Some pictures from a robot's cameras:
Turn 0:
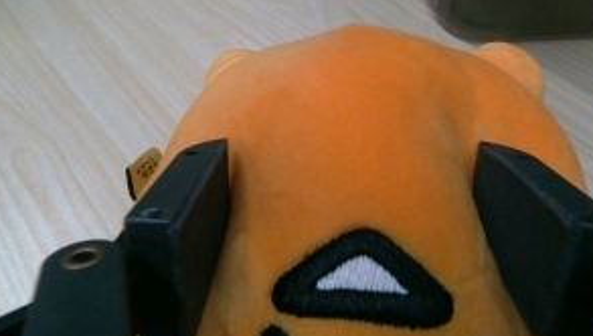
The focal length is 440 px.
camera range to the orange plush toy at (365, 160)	9 centimetres
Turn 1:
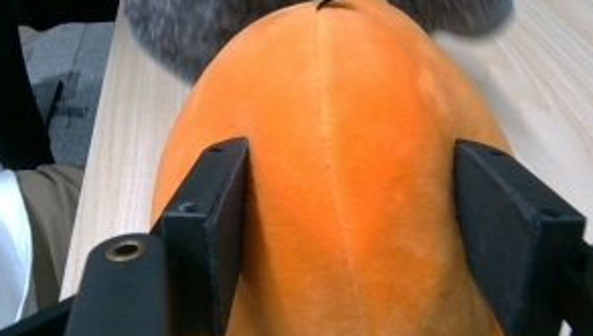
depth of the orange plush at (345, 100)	10 centimetres
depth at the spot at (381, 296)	8 centimetres
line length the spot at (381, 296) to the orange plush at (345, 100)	4 centimetres
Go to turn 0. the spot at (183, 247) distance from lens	7 centimetres
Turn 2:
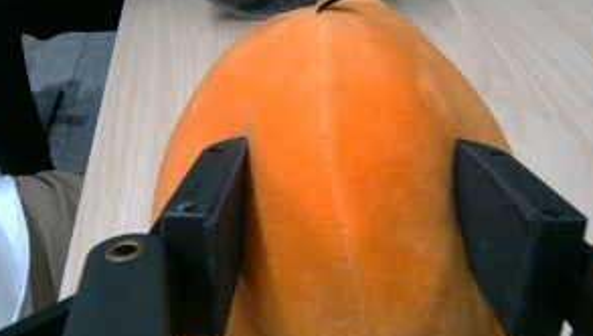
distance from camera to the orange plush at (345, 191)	8 centimetres
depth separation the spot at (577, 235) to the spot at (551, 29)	24 centimetres
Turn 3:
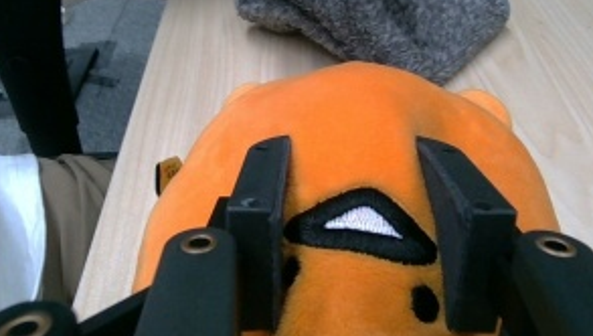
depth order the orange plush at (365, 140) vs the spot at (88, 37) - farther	the spot at (88, 37)
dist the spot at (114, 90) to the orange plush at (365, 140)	137 centimetres
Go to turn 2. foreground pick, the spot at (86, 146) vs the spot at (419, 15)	the spot at (419, 15)
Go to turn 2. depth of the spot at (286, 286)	8 centimetres
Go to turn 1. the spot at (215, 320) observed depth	7 centimetres
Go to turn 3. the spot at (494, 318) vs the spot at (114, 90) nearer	the spot at (494, 318)
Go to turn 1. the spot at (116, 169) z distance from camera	25 centimetres
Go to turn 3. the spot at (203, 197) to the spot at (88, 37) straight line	164 centimetres
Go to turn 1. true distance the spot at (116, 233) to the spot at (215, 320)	16 centimetres
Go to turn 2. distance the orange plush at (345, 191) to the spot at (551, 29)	29 centimetres
